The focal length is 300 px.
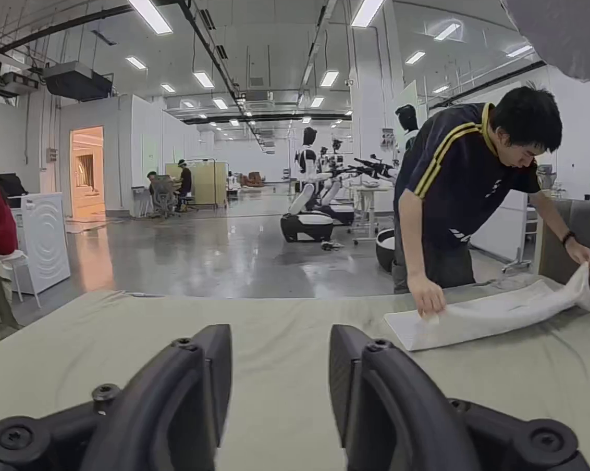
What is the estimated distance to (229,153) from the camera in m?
7.925

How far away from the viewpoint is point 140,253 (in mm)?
3599

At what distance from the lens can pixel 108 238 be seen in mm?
4400

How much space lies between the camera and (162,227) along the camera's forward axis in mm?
5433

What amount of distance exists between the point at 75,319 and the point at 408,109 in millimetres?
2877

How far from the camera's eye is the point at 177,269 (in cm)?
299.2

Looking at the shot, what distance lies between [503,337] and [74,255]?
4.321 m

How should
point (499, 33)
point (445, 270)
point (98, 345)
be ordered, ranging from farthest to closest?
point (499, 33), point (445, 270), point (98, 345)

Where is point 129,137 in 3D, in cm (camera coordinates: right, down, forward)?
(-407.7, -233.9, 625.5)

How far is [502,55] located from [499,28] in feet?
4.024

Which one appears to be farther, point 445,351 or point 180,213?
point 180,213

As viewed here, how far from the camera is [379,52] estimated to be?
18.194 ft

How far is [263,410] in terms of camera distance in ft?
1.729

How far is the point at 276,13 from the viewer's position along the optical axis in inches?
236.24

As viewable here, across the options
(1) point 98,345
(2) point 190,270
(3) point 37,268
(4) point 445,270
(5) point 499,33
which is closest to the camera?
(1) point 98,345

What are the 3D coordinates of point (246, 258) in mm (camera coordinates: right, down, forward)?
(-567, 280, 3438)

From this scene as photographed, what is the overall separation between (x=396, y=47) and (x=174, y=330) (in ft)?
22.932

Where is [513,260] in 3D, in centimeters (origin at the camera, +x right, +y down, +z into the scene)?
(218.7, 31.0, 247.2)

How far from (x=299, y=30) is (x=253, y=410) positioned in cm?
832.3

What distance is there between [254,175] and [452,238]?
734.4cm

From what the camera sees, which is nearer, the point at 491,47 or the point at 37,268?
the point at 37,268

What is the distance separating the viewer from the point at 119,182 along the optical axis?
648.9 centimetres
